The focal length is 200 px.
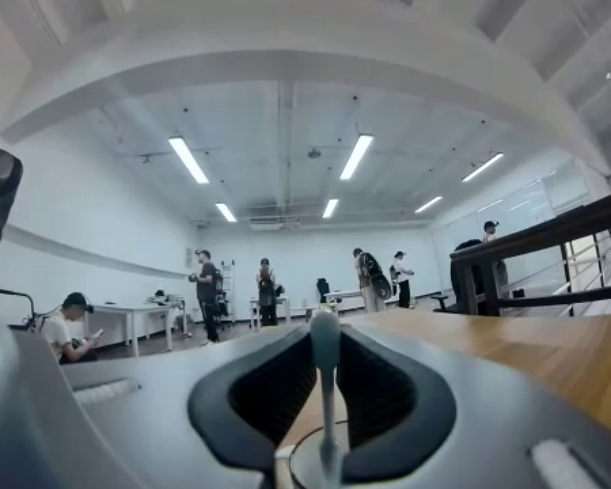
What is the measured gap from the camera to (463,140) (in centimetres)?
321.0

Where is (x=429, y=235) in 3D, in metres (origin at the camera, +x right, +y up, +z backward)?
(3.649, 0.221, -5.369)

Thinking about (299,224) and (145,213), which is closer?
(145,213)

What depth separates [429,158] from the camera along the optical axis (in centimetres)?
387.2

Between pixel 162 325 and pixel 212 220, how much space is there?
9.402 ft

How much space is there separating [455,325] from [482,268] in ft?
0.86

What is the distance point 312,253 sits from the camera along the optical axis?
543.7 cm

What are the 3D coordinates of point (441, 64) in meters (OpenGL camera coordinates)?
(0.910, 1.242, -0.915)

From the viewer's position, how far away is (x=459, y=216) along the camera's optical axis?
14.097 feet

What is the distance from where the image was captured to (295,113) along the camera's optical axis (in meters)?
2.65

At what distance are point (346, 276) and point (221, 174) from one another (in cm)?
386.5

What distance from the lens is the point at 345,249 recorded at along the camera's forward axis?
213.64 inches

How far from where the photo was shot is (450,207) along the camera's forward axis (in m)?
4.59

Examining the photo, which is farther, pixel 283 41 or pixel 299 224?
pixel 299 224

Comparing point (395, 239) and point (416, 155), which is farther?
point (395, 239)

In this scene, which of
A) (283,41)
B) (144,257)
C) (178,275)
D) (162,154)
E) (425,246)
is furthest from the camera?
(425,246)

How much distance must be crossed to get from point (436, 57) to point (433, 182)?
4726mm

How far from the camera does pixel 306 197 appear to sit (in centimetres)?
529.2

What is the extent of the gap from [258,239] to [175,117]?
357.2cm

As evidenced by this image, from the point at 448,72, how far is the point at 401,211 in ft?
15.58

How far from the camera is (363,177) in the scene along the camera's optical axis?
4.60 m

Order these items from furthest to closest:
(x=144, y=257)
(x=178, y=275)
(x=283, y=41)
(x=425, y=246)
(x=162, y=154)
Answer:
(x=425, y=246)
(x=178, y=275)
(x=144, y=257)
(x=162, y=154)
(x=283, y=41)

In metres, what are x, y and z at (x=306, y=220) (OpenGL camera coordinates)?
(0.012, 0.637, -5.475)
